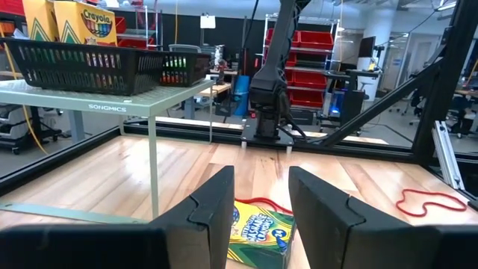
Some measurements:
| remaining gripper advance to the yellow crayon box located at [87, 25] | 0.215 meters |
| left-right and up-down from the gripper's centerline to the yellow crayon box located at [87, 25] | left by 0.194 meters / up by 0.082 meters |
